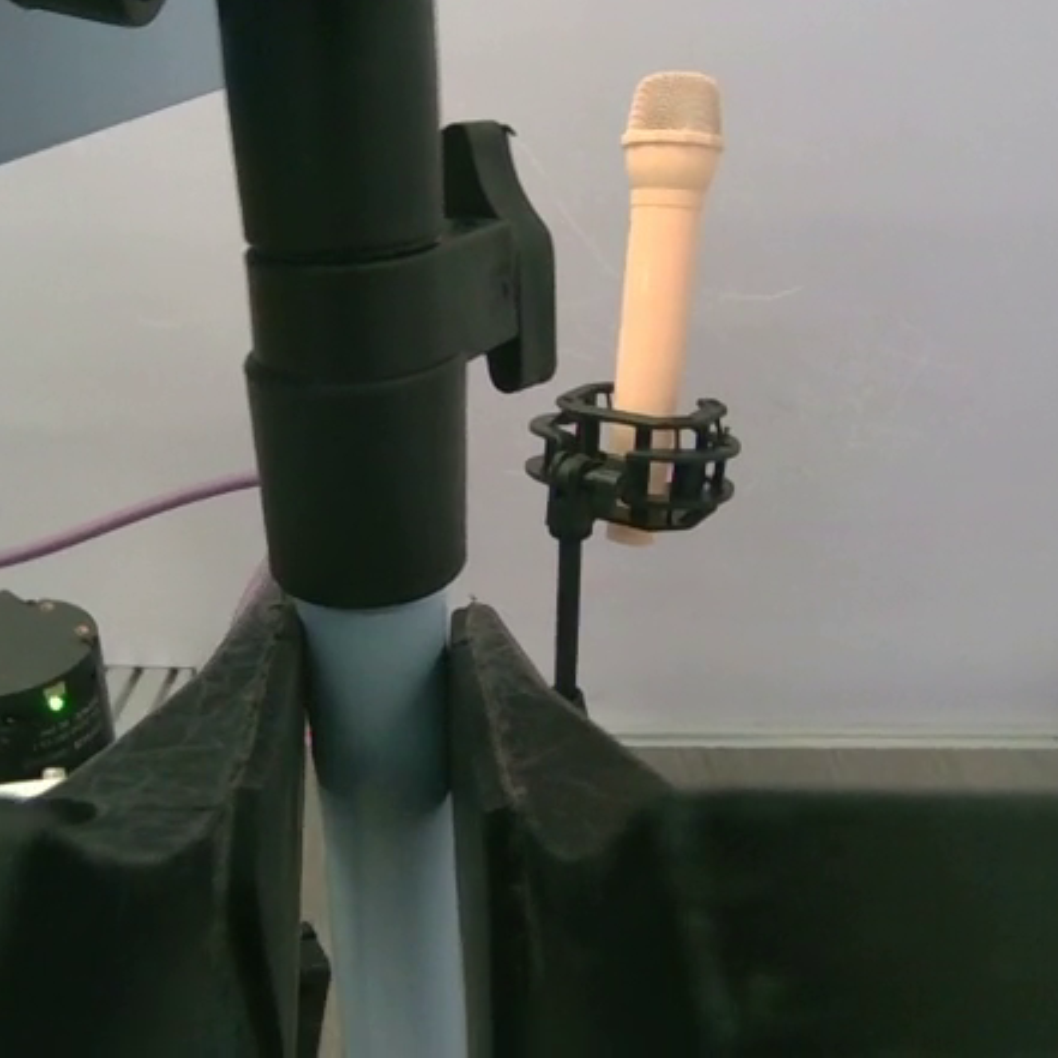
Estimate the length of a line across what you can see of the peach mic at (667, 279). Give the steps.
Physical span ≈ 16.3 cm
Edge pixels: (662, 416), (675, 73)
Apparent span = sqrt((675 - 662)^2 + (416 - 73)^2) = 343 px
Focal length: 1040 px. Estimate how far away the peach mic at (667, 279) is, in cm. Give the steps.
Distance = focal length * physical span / apparent span = 1040 * 16.3 / 343 = 49.4 cm
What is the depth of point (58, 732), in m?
0.326
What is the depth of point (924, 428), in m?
0.700
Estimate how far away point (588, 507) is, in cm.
49.2
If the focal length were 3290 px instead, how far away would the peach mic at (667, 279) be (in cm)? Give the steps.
Distance = focal length * physical span / apparent span = 3290 * 16.3 / 343 = 156.3 cm
